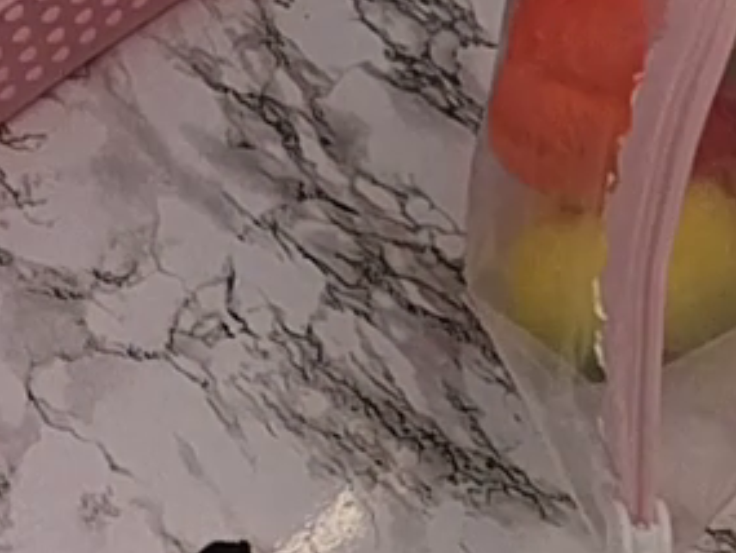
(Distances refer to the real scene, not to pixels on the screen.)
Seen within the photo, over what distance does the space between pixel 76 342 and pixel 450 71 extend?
0.703ft

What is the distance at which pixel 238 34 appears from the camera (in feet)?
1.354

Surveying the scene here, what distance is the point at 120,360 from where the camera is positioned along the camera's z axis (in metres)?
0.354

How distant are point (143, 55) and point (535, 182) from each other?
24.9 centimetres

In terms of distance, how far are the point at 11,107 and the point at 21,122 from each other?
1.0 cm

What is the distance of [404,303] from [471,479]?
0.257 ft

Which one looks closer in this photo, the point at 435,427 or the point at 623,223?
the point at 623,223

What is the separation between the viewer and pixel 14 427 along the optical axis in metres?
0.339

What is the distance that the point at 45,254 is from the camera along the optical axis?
36.5cm

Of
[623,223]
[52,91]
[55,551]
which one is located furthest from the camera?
[52,91]

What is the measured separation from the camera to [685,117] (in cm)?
15.4

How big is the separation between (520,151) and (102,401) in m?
0.210

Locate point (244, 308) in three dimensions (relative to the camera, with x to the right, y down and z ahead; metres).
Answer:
(-0.051, 0.014, 0.367)

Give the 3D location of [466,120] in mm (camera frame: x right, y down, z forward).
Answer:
(46, -73, 411)

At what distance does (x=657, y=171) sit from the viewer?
15.5 cm

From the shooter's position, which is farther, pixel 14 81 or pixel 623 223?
pixel 14 81

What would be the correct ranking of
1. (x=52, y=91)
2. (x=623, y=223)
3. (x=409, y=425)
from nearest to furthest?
(x=623, y=223) < (x=409, y=425) < (x=52, y=91)

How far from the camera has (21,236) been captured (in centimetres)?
36.6

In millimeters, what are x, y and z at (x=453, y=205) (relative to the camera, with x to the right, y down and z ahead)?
(38, -32, 395)

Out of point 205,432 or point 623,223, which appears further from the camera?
point 205,432

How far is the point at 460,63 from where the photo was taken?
1.385 feet

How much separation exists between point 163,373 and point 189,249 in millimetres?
54

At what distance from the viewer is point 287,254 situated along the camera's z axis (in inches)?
14.88
